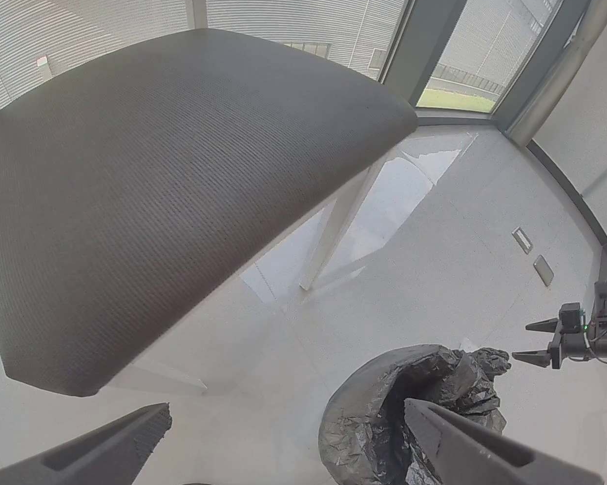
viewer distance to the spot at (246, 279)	57 cm
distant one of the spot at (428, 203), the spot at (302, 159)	the spot at (428, 203)
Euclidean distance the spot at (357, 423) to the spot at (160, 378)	23 cm
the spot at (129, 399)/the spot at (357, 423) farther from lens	the spot at (129, 399)
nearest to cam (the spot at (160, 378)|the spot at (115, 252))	the spot at (115, 252)
